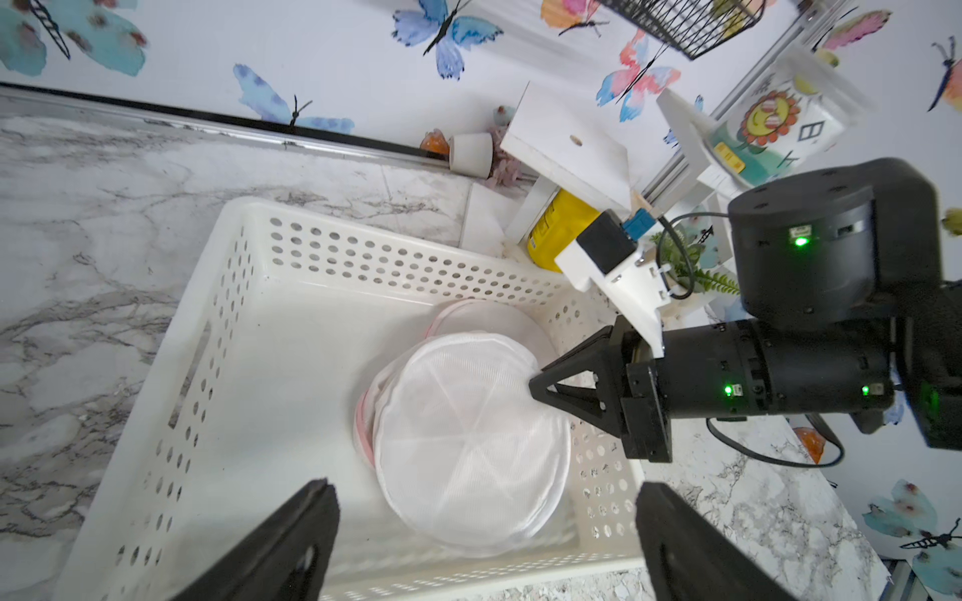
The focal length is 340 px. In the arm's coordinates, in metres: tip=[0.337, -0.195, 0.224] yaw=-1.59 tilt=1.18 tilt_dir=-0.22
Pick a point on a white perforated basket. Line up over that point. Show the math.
White perforated basket: at (312, 295)
Spot straight below the gripper: (364, 556)
Error right in the picture ≈ -0.090 m
Error up in the picture ≈ 0.187 m
Picture right, in the arm's axes = (cos(yaw), sin(yaw)) = (cos(-1.59), sin(-1.59)) = (-0.019, -1.000)
Picture up, in the arm's axes = (-sin(yaw), cos(yaw)) = (1.000, -0.019)
Move = error right * picture right + error up * picture up = -0.090 * (-0.019, -1.000) + 0.187 * (1.000, -0.019) = (0.189, 0.086) m
Goal = tip + move = (0.337, -0.195) + (0.189, 0.086) = (0.526, -0.109) m
Length of the move = sqrt(0.189^2 + 0.086^2) = 0.208 m
Lined up already (within 0.02 m)? 0.208 >= 0.02, so no
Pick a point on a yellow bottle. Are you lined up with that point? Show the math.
Yellow bottle: at (569, 216)
Spot straight below the gripper: (364, 556)
Error right in the picture ≈ 0.153 m
Error up in the picture ≈ 0.308 m
Picture right, in the arm's axes = (cos(yaw), sin(yaw)) = (cos(-1.59), sin(-1.59)) = (-0.019, -1.000)
Picture up, in the arm's axes = (-sin(yaw), cos(yaw)) = (1.000, -0.019)
Move = error right * picture right + error up * picture up = 0.153 * (-0.019, -1.000) + 0.308 * (1.000, -0.019) = (0.305, -0.159) m
Goal = tip + move = (0.337, -0.195) + (0.305, -0.159) = (0.642, -0.354) m
Length of the move = sqrt(0.305^2 + (-0.159)^2) = 0.344 m
Lined up (within 0.02 m)? 0.344 >= 0.02, so no
